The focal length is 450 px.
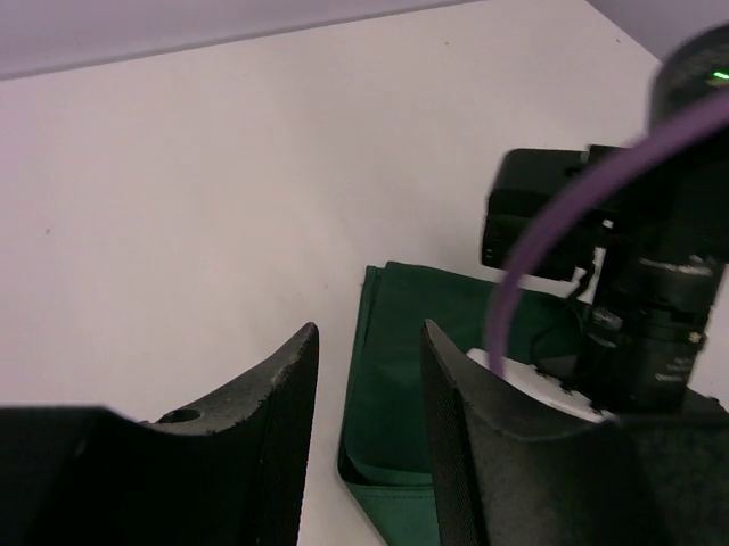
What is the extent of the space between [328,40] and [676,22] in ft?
1.674

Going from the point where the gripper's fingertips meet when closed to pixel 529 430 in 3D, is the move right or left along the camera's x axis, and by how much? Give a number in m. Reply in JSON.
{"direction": "right", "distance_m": 0.025}

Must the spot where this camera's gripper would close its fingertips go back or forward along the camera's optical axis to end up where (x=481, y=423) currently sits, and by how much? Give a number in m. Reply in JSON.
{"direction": "back", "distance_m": 0.079}

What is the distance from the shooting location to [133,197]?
0.391 m

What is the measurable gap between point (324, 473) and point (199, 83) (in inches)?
16.38

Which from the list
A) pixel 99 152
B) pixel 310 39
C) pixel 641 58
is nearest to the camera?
pixel 99 152

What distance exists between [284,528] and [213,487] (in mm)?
44

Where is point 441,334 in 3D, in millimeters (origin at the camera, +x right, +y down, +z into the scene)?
(21, 18, 135)

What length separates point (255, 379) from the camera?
9.8 centimetres

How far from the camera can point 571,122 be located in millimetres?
526

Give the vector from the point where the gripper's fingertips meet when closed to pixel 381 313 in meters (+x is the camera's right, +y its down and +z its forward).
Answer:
(0.010, 0.013, 0.212)

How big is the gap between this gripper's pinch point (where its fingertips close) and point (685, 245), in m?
0.150

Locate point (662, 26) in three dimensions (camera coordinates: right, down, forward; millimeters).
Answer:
(435, -371, 658)

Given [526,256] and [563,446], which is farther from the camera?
[526,256]

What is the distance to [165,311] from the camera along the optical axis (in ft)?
1.116

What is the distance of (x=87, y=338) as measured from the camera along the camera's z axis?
322mm

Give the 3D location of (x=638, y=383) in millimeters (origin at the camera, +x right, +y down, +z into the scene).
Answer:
(138, 56, 228)

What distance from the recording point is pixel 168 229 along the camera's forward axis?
1.242 feet

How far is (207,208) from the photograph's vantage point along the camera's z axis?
395 millimetres

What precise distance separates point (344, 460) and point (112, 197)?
0.978 ft

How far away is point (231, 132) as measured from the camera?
1.469ft

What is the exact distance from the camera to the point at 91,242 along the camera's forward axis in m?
0.363

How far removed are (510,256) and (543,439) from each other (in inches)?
8.33

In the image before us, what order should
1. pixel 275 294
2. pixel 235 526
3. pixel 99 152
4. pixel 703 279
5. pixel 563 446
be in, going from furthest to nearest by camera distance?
pixel 99 152 → pixel 275 294 → pixel 703 279 → pixel 235 526 → pixel 563 446

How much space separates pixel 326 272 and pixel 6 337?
235mm

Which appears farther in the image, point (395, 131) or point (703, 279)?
point (395, 131)

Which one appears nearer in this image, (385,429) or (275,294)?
(385,429)
